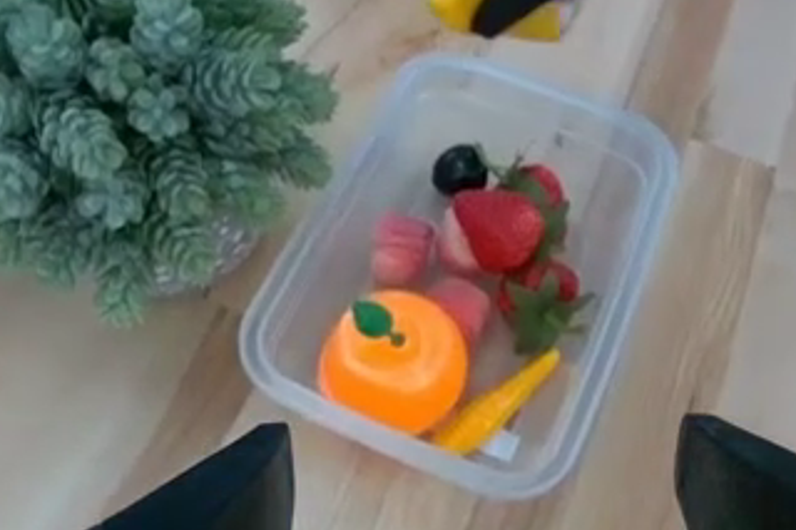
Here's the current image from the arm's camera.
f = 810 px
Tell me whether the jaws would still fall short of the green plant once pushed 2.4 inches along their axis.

yep

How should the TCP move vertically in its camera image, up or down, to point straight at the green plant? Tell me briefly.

Up, as the camera sees it.

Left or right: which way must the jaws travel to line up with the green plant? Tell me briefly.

My answer: left.

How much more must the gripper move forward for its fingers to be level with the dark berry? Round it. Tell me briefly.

Roughly 10 inches ahead of the tips.

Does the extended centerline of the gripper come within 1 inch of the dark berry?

yep

